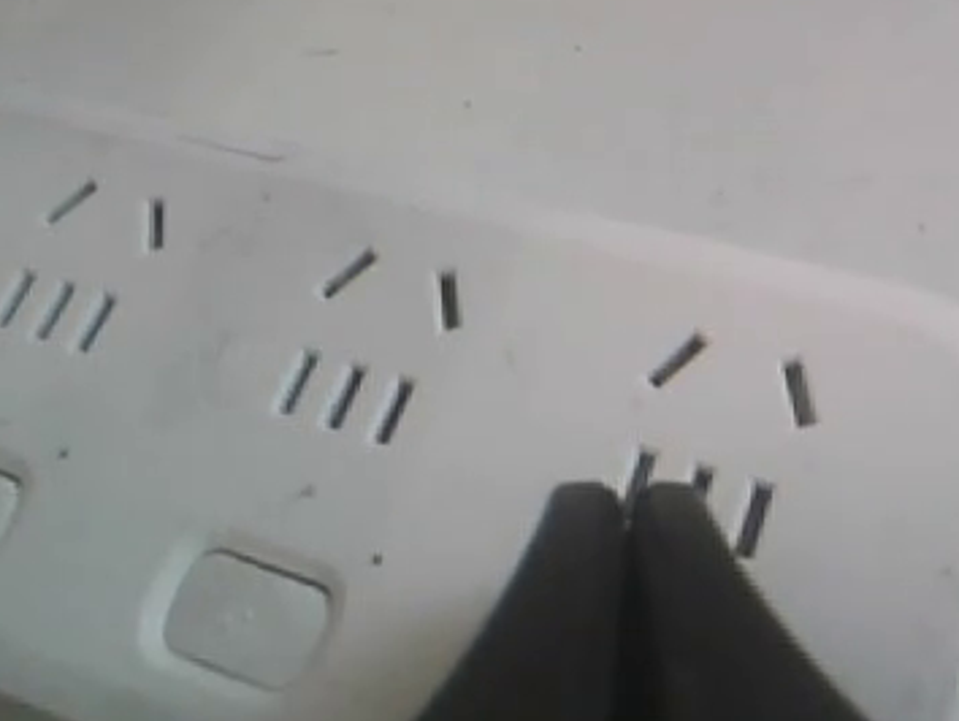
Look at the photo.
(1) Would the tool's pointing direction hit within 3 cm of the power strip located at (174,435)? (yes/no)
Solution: No
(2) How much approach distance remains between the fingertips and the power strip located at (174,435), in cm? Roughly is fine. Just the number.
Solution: 2
